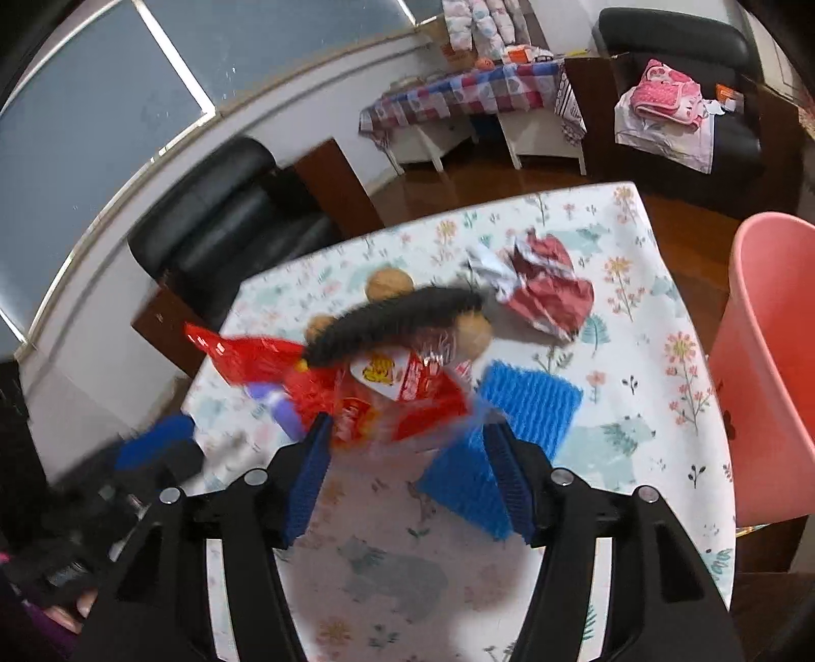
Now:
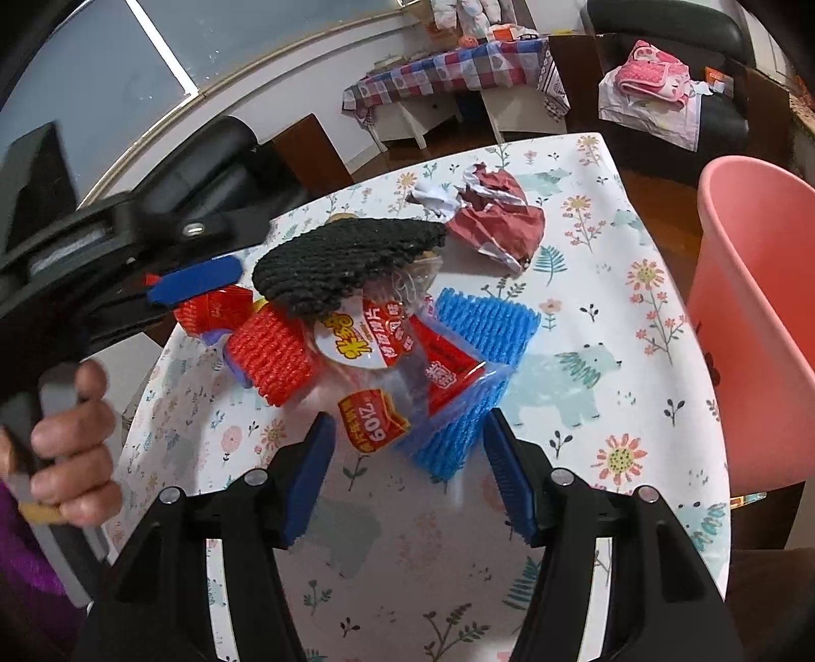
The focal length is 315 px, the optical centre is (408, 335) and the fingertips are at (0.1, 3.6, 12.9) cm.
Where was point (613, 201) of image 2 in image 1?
[651, 266]
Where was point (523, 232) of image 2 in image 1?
[575, 308]
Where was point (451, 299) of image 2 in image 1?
[499, 371]
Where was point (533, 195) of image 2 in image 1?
[575, 255]
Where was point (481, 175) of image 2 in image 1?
[532, 243]
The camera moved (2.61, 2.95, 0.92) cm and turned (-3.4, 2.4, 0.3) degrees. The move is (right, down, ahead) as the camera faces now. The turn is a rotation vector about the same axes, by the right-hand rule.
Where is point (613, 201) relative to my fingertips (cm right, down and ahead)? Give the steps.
Same point in image 1: (651, 266)
Lens distortion: too large to triangulate
Depth ≈ 16.1 cm
Right of the camera ≈ 13.5 cm
Down from the camera ≈ -8.9 cm
From the fingertips = (right, down, depth) − fingertips = (13.5, -8.9, 16.1) − (0.1, 3.6, 12.9) = (13.4, -12.5, 3.2) cm
Would closing now pinch that exact spot? no
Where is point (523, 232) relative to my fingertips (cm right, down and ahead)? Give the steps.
Same point in image 1: (575, 308)
Lens distortion: too large to triangulate
Depth ≈ 15.1 cm
Right of the camera ≈ 6.0 cm
Down from the camera ≈ -5.4 cm
From the fingertips = (right, down, depth) − fingertips = (6.0, -5.4, 15.1) − (0.1, 3.6, 12.9) = (5.9, -9.0, 2.2) cm
Would closing now pinch that exact spot? no
